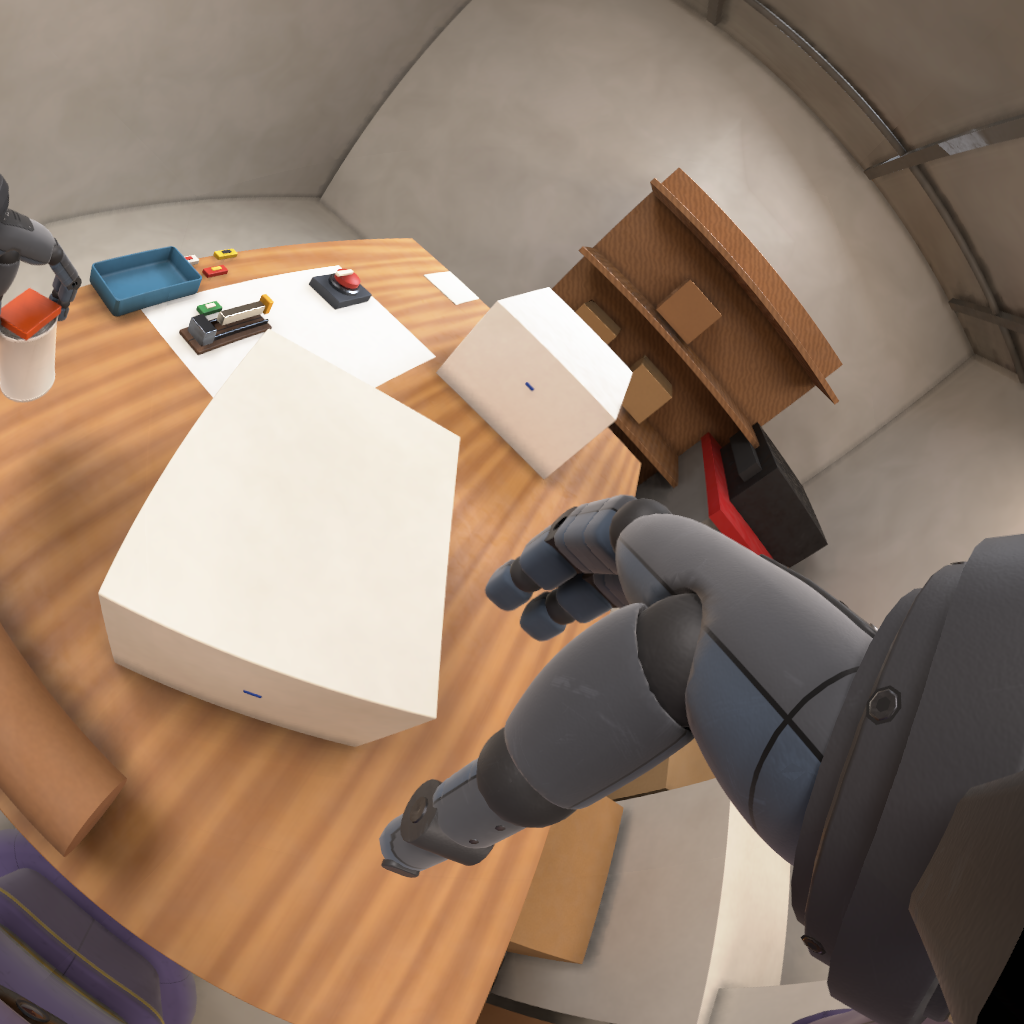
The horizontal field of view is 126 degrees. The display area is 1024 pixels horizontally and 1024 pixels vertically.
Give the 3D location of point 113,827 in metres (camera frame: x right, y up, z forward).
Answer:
(-0.358, -0.284, 0.239)

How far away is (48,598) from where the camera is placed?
29.8 cm

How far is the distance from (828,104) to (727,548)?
292.6 centimetres

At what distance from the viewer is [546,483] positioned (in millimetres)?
1042

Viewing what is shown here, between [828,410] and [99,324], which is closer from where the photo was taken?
[99,324]

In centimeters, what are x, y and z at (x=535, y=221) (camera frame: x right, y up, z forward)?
(14.1, 174.5, 243.2)

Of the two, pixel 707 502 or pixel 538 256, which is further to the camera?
pixel 538 256

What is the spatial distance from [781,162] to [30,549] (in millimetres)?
3185

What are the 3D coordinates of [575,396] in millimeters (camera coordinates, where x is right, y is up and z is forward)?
(128, 234, 919)

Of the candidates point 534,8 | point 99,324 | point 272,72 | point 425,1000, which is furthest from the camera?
point 534,8

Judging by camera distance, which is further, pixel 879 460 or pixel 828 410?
pixel 828 410

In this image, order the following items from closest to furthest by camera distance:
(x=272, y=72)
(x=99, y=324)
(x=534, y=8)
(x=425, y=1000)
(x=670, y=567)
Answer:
(x=670, y=567) < (x=425, y=1000) < (x=99, y=324) < (x=272, y=72) < (x=534, y=8)

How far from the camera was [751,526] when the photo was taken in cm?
188.0

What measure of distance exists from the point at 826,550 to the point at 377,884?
2521 millimetres

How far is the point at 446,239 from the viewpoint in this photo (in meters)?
2.64

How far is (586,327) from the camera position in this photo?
1.20 metres

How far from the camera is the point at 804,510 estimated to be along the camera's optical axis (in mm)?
1755

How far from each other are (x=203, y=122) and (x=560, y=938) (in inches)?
136.37

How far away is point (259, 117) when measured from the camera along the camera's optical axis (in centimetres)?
164.3

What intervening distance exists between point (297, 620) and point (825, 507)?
2.86 m

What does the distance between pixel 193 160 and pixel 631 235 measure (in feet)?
7.76

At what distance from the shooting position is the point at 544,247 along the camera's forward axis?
8.214ft

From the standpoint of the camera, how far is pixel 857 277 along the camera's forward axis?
1.95m
